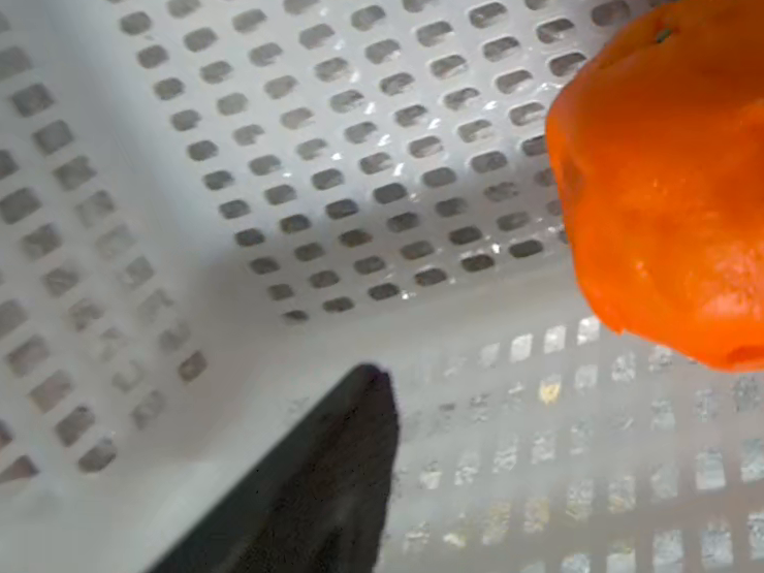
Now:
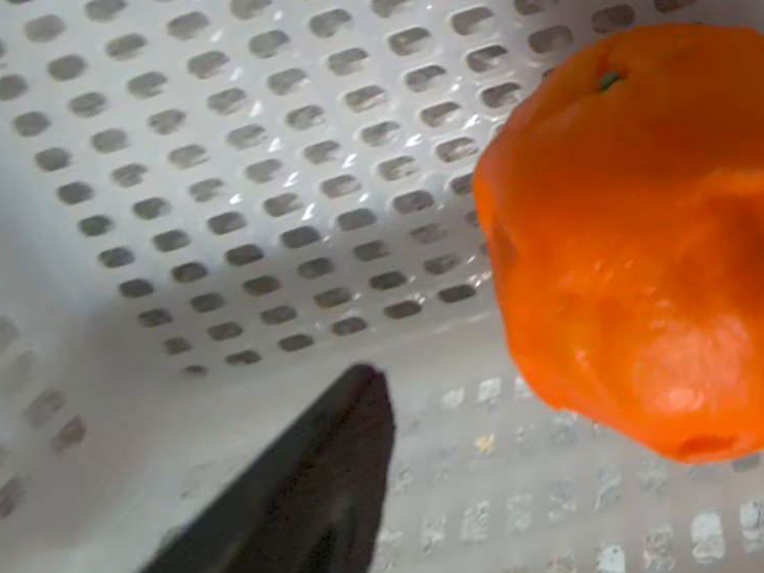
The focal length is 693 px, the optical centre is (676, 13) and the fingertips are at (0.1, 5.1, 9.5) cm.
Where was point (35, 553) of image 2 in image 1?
[165, 462]
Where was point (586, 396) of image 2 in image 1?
[644, 307]
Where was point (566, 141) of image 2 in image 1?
[626, 81]
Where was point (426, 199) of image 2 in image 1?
[500, 160]
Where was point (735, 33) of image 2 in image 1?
out of view
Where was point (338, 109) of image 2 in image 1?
[425, 77]
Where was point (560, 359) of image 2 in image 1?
[621, 272]
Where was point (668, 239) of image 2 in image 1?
[716, 159]
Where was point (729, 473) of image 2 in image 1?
out of view
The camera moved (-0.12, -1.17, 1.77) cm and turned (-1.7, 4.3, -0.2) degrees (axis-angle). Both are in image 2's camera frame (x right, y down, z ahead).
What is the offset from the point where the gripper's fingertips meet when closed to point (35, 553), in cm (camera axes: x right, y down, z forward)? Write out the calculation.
Same point in image 1: (165, 462)
Lens distortion: small
With the camera's turn undone = (165, 462) rotated by (1.7, -4.3, 0.2) degrees = (89, 457)
Shift in y = 457 - 553 = -96 px
Pixels from centre = 457 - 13 = 444 px
Depth = (focal length * move down - pixels from centre * move ahead) / shift = (693 * (-1.17) - 444 * 1.77) / (-96) = (-810.81 - 785.88) / (-96) = -1596.69 / (-96) = 16.6 cm
Right of the camera ≈ -15.3 cm
Down from the camera ≈ 12.1 cm
From the fingertips = (right, down, depth) - fingertips = (-15.3, 12.1, 16.6) - (0.1, 5.1, 9.5) = (-15.4, 7.0, 7.1) cm
Would closing now pinch that exact spot? no
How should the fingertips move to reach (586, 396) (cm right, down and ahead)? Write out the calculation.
Same point in image 1: (644, 307)
Lens distortion: small
With the camera's turn undone = (644, 307) rotated by (1.7, -4.3, 0.2) degrees = (591, 285)
Shift in y = 285 - 396 = -111 px
Pixels from centre = 285 - 13 = 272 px
Depth = (focal length * move down - pixels from centre * move ahead) / shift = (693 * (-1.17) - 272 * 1.77) / (-111) = (-810.81 - 481.44) / (-111) = -1292.25 / (-111) = 11.6 cm
Right of the camera ≈ -1.5 cm
Down from the camera ≈ 6.0 cm
From the fingertips = (right, down, depth) - fingertips = (-1.5, 6.0, 11.6) - (0.1, 5.1, 9.5) = (-1.6, 0.9, 2.1) cm
Would closing now pinch that exact spot? maybe
